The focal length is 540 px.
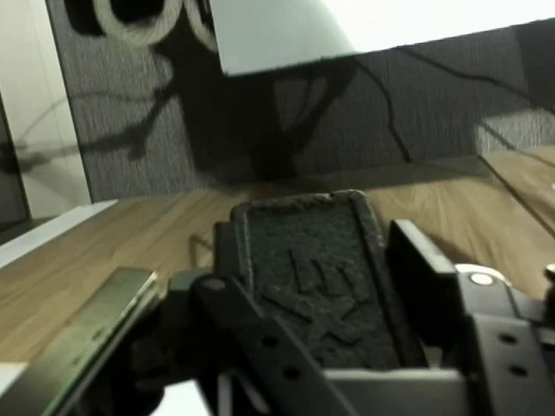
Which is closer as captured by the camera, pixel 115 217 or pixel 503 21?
pixel 503 21

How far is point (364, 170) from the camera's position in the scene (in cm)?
129.9

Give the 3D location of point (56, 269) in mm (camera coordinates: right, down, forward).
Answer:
(-399, 112, 934)

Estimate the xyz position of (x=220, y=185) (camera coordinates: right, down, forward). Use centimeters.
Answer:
(-15.3, -5.9, 140.8)

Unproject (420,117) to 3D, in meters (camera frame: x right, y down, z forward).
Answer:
(0.319, -0.206, 1.245)

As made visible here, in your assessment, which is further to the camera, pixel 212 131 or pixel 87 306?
pixel 212 131

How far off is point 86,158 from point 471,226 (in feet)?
3.484

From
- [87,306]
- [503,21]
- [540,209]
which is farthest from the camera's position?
[540,209]

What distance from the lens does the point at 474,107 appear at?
1.218 metres

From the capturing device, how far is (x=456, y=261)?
27.66 inches

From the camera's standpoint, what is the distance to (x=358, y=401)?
0.093m

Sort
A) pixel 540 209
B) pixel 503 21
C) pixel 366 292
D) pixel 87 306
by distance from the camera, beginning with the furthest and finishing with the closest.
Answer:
1. pixel 540 209
2. pixel 503 21
3. pixel 366 292
4. pixel 87 306

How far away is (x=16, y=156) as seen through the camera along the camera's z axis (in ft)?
4.980

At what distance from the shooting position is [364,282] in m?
0.150

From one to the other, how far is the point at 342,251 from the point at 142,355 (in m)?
0.068

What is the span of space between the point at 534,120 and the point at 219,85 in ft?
2.334

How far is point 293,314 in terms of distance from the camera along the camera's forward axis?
144 mm

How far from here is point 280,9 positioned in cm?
44.0

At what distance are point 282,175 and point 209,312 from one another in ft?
4.087

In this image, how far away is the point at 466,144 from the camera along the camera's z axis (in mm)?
1242

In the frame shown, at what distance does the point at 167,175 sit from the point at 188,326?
135.8 cm

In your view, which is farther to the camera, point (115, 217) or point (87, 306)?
point (115, 217)

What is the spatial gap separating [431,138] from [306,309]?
1172 mm
